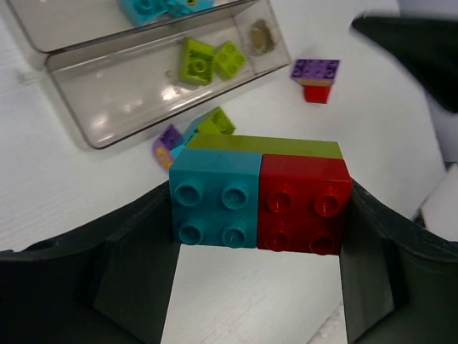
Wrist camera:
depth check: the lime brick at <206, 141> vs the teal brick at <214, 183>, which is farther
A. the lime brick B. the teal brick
A
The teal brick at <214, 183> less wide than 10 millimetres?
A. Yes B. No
B
